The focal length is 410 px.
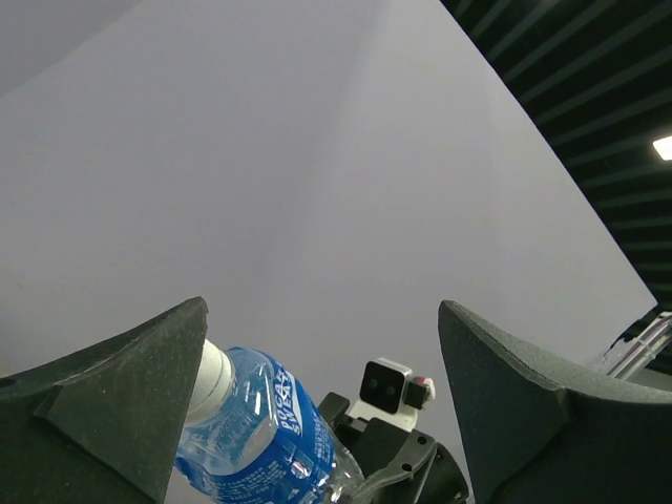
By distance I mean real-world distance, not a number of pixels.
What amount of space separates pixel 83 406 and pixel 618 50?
281.2 cm

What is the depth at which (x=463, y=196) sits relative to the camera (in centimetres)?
73.2

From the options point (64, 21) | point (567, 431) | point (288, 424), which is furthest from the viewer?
point (64, 21)

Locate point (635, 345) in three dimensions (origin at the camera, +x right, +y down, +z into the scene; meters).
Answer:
(0.487, 0.146, 0.668)

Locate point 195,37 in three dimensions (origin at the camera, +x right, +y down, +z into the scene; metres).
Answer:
(-0.240, -0.367, 0.681)

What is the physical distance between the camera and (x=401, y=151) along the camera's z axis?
0.719 m

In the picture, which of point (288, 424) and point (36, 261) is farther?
point (36, 261)

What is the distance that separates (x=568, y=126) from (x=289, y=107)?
2.722 metres

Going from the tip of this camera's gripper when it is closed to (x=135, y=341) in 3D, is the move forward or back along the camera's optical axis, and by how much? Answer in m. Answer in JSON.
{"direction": "back", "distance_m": 0.048}

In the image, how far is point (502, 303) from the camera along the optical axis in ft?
2.462

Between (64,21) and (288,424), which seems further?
(64,21)

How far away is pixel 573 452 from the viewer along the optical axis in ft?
0.205

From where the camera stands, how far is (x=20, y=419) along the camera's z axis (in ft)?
0.206

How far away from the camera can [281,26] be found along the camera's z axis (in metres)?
0.690

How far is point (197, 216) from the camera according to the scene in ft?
2.262

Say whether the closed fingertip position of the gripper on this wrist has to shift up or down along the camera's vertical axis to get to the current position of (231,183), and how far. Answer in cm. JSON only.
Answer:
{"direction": "up", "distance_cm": 14.4}

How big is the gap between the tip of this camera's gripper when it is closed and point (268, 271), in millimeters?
565

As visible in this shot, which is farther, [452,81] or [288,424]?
[452,81]

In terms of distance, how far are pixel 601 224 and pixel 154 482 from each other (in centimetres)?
86.0

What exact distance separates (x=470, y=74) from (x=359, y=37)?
0.206 m

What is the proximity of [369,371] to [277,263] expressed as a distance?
0.351 metres

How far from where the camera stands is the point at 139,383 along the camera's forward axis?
0.326 feet

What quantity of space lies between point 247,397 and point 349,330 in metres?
0.558

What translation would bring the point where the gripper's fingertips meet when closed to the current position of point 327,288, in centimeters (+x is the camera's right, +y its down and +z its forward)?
(-1.5, 3.5, 56.7)

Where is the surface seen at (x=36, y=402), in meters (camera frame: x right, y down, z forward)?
(-0.049, 0.024, 0.066)

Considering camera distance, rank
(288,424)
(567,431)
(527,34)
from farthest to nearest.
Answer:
(527,34)
(288,424)
(567,431)

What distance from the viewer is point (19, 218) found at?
2.134 feet
